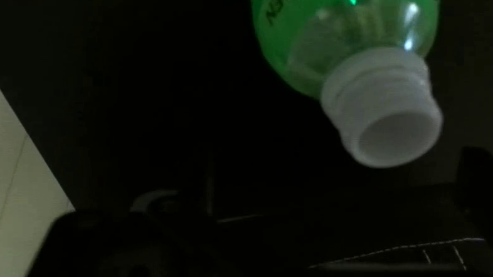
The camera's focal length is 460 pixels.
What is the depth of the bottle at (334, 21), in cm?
16.3
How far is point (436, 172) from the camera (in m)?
0.487
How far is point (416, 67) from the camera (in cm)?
13.3
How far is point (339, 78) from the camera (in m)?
0.140
